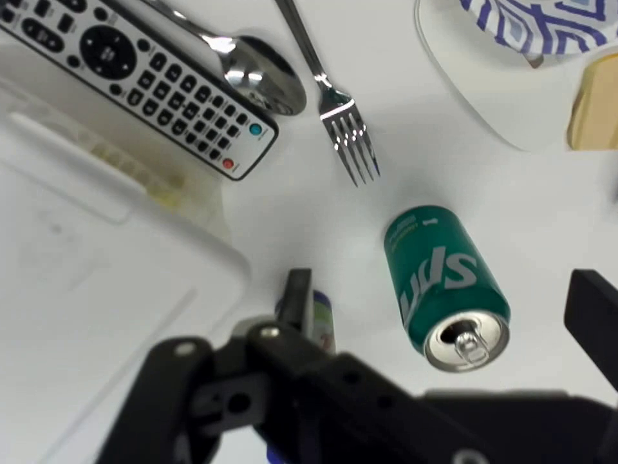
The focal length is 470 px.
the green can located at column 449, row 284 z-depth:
0.275m
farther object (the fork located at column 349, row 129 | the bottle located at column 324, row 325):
The bottle
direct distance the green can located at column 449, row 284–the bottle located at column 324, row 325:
0.133m
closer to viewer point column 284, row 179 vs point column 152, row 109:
Point column 152, row 109
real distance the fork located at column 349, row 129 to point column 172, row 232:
0.150m
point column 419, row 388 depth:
0.479m
